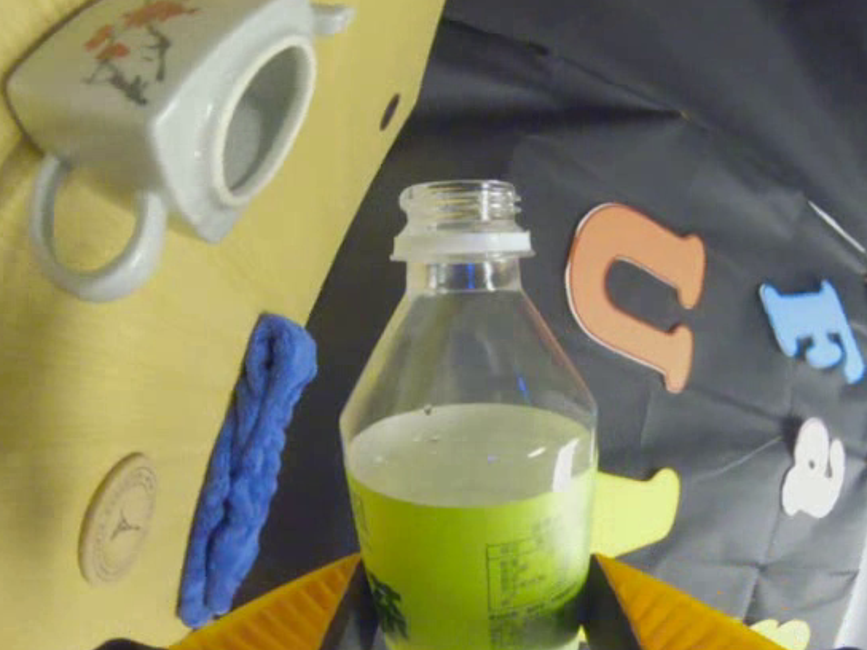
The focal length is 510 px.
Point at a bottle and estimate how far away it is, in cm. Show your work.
Location: (469, 408)
Endpoints: (346, 464), (593, 464)
Size in pixels = 593 - 346 = 247 px
Real size: about 5.5 cm
Depth = focal length * real size / size in pixels = 510 * 5.5 / 247 = 11.4 cm
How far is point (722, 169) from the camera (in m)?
1.117
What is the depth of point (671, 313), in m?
0.934
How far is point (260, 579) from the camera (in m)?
0.552
